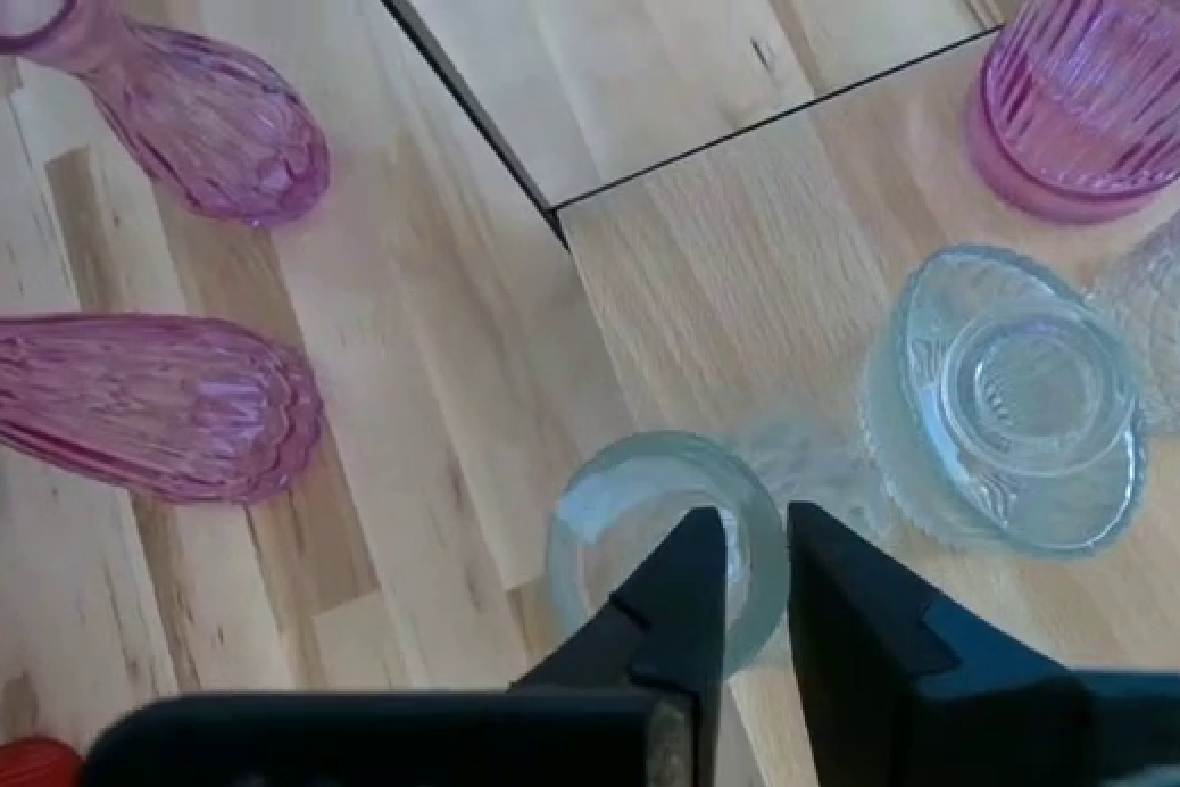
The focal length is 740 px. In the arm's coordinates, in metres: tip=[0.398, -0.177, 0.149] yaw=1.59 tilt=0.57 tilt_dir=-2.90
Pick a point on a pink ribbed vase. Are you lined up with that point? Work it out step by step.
Pink ribbed vase: at (1115, 80)
Spot straight below the gripper: (777, 551)
Error right in the image ≈ 0.079 m
Error up in the image ≈ 0.101 m
Image right, in the arm's axes = (cos(yaw), sin(yaw)) = (cos(1.59), sin(1.59)) = (-0.019, 1.000)
Image up, in the arm's axes = (-sin(yaw), cos(yaw)) = (-1.000, -0.019)
Move = error right × image right + error up × image up = 0.079 × (-0.019, 1.000) + 0.101 × (-1.000, -0.019) = (-0.103, 0.077) m
Target = tip + move = (0.398, -0.177) + (-0.103, 0.077) = (0.295, -0.100) m
Distance to move = √((-0.103)² + 0.077²) = 0.129 m
Lined up (within 0.02 m)? 0.129 ≥ 0.02, so no
